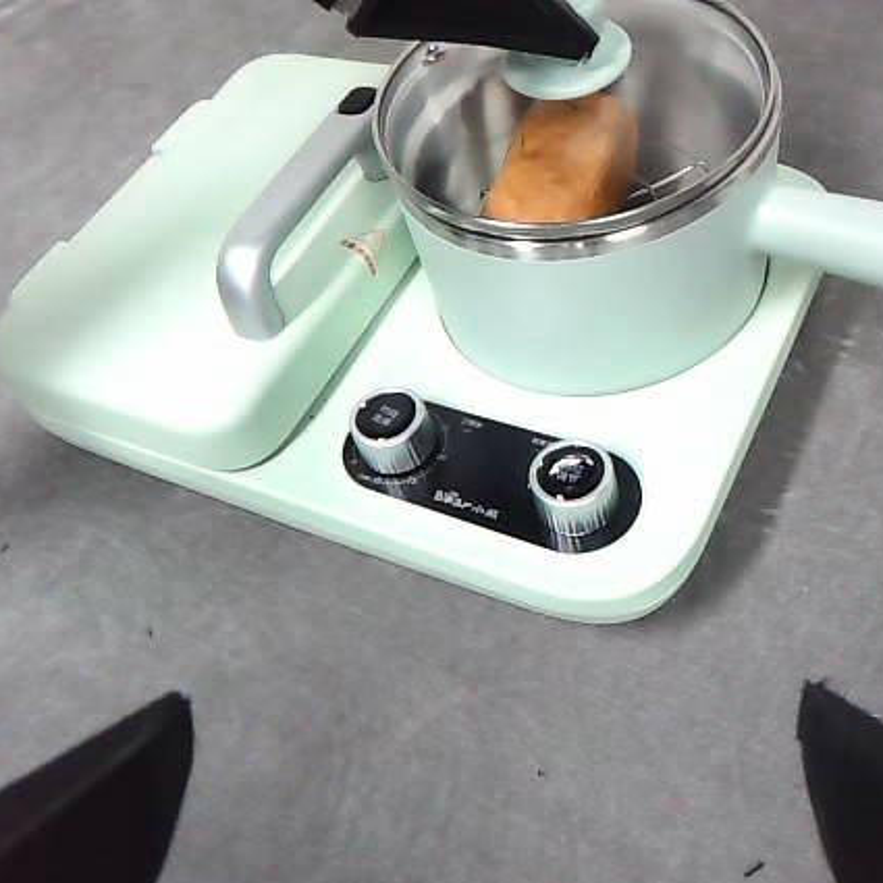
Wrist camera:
If a robot mixed up left and right and fetched what it thought was the right one of the lid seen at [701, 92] and the orange-brown potato in this image, which would it bring, the orange-brown potato or the lid? the orange-brown potato
A person faces the camera. To push the lid toward the orange-brown potato, which way should they slide it, their left or right? right
If a horizontal line sweeps down the photo from its top edge, which would it touch first, the lid or the knob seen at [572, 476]? the lid
